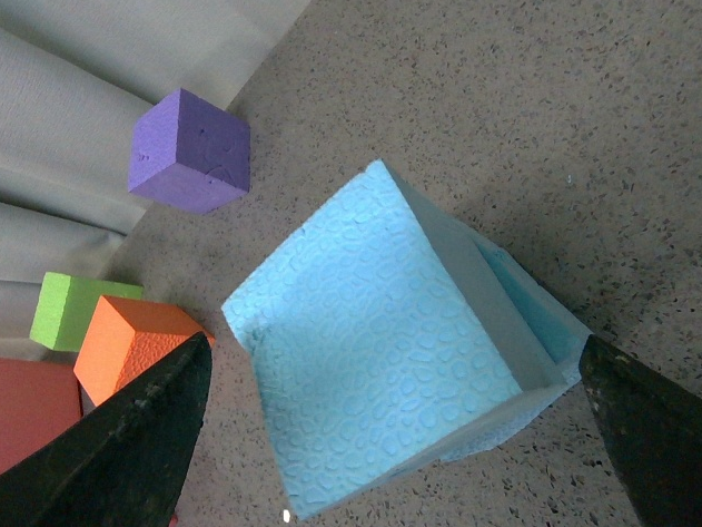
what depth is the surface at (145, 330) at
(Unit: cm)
27.9 cm or so.

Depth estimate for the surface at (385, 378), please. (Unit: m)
Its depth is about 0.087 m.

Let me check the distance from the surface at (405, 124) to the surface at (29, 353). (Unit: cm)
I'd say 46.1 cm.

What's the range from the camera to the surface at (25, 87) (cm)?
29.9 cm, roughly.

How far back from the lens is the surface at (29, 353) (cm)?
That's 46.4 cm.

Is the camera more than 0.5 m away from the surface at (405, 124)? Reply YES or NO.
NO.

